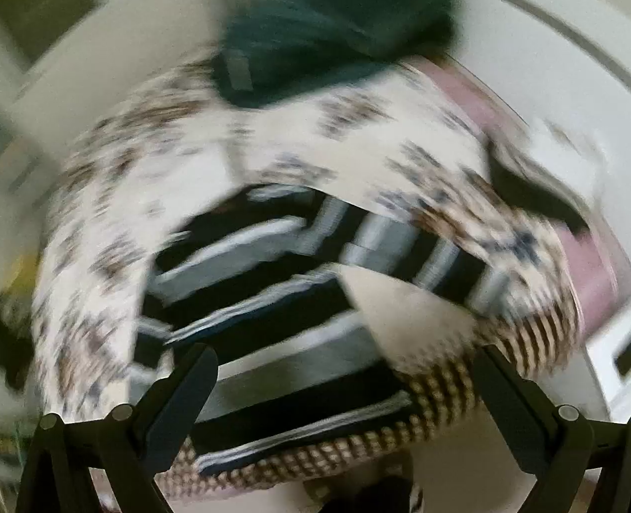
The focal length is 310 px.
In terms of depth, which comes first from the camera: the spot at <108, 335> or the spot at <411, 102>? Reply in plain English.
Should be the spot at <108, 335>.
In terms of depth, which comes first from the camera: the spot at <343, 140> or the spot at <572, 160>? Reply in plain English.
Should be the spot at <572, 160>.
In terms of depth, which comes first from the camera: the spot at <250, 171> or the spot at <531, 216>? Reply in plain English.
Should be the spot at <531, 216>.
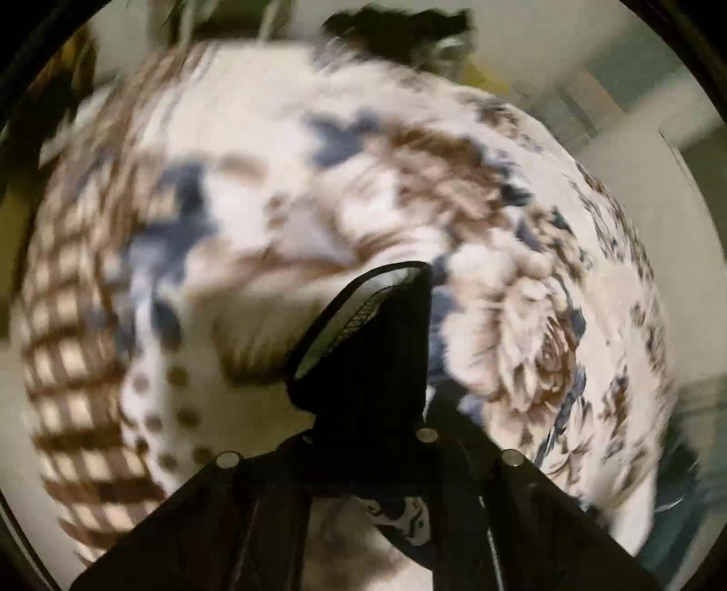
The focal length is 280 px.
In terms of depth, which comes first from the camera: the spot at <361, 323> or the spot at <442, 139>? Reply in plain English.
Should be the spot at <361, 323>.
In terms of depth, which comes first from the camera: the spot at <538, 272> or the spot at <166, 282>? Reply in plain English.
Should be the spot at <166, 282>.
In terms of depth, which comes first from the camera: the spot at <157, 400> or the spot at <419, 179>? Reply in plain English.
Should be the spot at <157, 400>.
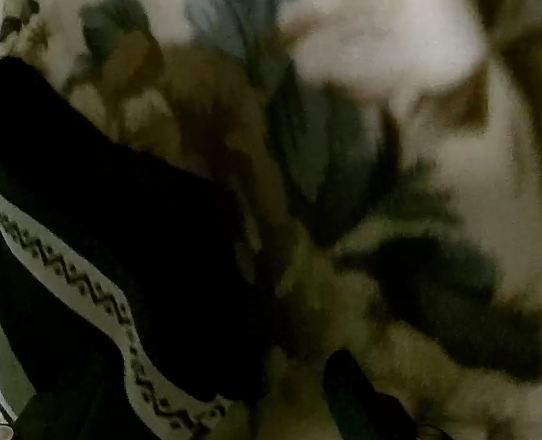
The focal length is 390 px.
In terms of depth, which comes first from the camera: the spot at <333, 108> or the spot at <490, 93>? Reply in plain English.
Should be the spot at <490, 93>.
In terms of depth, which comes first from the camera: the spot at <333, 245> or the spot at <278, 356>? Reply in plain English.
Should be the spot at <333, 245>.
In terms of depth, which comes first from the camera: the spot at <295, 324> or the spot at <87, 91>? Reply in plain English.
Should be the spot at <295, 324>.
